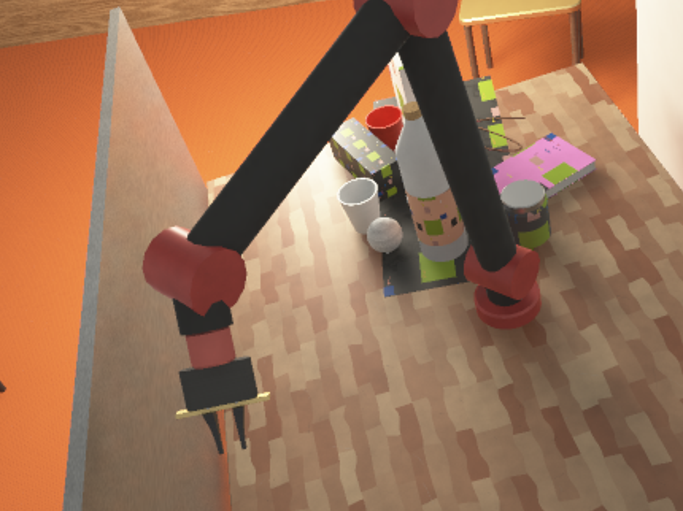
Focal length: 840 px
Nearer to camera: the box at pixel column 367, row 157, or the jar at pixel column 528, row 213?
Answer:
The jar
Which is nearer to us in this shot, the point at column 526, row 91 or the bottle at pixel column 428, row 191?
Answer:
The bottle at pixel column 428, row 191
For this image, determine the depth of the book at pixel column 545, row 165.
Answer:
1.61 metres
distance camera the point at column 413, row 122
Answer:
1.35 metres
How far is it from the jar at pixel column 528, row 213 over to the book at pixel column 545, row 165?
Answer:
0.21 metres
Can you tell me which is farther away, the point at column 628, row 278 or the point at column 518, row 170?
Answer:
The point at column 518, row 170
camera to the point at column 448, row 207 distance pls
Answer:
1.45 metres
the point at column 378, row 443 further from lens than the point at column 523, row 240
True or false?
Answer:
False
